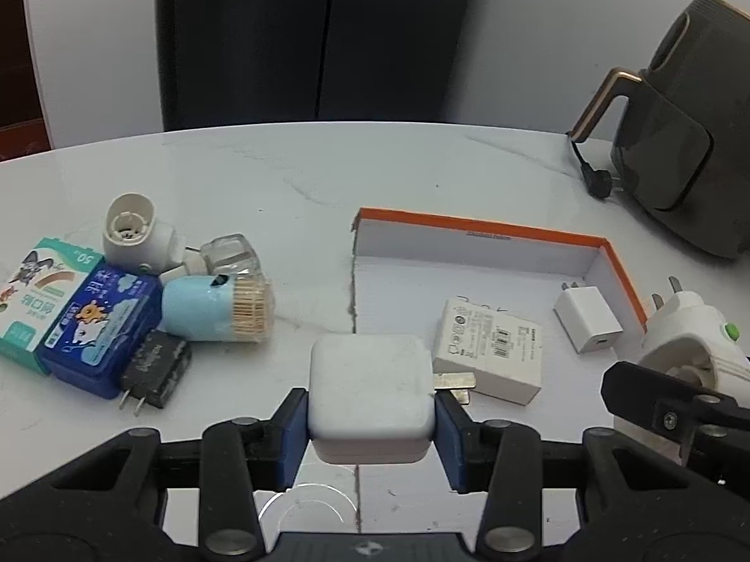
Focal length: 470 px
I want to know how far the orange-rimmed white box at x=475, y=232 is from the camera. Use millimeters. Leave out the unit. 377
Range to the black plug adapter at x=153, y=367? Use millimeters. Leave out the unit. 269
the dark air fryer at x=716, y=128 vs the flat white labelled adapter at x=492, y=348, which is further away dark air fryer
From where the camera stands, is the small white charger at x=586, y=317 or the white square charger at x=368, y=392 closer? white square charger
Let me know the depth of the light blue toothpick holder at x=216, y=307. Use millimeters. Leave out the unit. 285
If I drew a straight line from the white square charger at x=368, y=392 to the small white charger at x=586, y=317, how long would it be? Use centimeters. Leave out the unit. 27
